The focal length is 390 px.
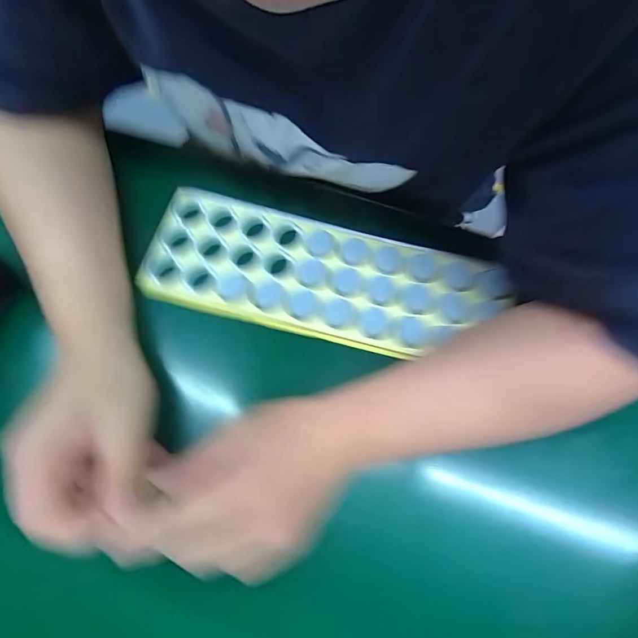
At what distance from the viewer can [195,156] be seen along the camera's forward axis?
425 mm

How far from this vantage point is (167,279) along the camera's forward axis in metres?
0.345

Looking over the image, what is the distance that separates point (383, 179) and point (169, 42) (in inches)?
6.98

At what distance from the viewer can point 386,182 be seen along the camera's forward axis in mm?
338

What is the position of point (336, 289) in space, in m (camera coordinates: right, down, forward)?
(0.016, -0.026, 0.345)

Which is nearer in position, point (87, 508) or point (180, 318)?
point (87, 508)

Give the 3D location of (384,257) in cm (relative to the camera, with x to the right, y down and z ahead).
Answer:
(5.9, -5.6, 35.4)

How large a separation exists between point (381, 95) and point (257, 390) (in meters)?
0.445

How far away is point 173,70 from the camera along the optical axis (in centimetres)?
26.3

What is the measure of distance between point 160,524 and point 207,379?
0.328 m

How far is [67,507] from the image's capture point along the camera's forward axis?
0.222 m

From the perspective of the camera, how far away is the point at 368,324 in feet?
1.096

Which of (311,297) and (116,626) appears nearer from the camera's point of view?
(311,297)

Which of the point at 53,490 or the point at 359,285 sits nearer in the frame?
the point at 53,490

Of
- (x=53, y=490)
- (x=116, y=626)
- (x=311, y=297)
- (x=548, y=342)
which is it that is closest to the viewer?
(x=53, y=490)

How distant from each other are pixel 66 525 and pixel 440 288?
0.313 metres

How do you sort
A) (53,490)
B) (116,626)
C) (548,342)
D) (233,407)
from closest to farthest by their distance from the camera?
(53,490)
(548,342)
(233,407)
(116,626)

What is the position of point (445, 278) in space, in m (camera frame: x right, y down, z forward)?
(0.112, -0.036, 0.348)

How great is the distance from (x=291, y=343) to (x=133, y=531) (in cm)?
39.8

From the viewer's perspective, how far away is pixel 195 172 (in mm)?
440

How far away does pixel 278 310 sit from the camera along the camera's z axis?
13.20 inches

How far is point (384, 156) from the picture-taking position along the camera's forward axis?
273 millimetres

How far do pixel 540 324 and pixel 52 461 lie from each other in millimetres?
321
